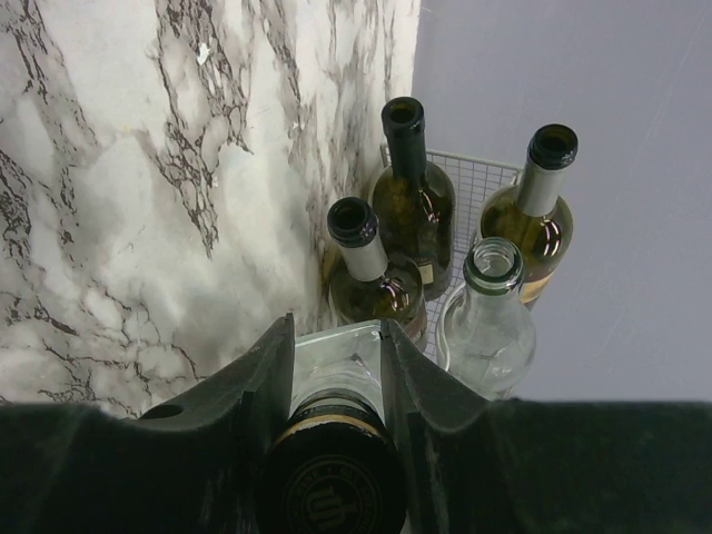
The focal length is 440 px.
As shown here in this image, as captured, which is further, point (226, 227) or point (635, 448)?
point (226, 227)

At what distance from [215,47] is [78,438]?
0.609ft

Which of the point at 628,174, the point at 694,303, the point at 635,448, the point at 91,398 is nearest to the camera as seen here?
the point at 635,448

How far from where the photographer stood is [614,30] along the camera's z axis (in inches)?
14.88

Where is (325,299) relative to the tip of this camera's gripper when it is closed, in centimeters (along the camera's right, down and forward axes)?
(-2.4, 0.7, 23.7)

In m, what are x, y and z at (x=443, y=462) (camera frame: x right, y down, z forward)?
(0.009, 0.021, 0.048)

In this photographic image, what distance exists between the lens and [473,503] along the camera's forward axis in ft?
0.122

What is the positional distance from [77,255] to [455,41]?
0.408m

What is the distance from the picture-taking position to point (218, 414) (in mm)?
70

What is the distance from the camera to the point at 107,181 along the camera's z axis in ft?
0.496

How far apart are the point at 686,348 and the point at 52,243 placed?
0.654 m

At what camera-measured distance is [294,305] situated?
327 mm

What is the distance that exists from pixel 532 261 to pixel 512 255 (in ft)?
0.441

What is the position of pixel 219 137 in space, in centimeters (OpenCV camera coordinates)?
(-6.4, -6.1, 19.9)

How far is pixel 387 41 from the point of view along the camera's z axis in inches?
13.98

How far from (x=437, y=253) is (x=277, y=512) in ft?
1.183

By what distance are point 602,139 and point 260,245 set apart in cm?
36.8

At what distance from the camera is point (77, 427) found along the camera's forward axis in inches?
1.30

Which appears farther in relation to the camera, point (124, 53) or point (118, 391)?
point (118, 391)

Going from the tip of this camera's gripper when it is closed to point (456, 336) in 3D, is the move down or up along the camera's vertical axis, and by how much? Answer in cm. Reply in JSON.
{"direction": "down", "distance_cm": 3.0}

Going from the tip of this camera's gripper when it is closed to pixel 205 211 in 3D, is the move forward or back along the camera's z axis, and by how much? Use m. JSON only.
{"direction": "forward", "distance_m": 0.056}

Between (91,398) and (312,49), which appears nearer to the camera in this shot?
(91,398)

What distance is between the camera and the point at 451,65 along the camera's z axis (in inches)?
17.57

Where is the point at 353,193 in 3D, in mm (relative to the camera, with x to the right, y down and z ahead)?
(-5, -67, 380)

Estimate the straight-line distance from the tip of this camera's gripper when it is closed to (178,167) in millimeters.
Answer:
99

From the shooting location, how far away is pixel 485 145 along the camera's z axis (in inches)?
19.01

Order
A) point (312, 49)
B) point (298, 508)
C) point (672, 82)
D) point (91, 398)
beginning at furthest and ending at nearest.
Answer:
point (672, 82) > point (312, 49) > point (91, 398) > point (298, 508)
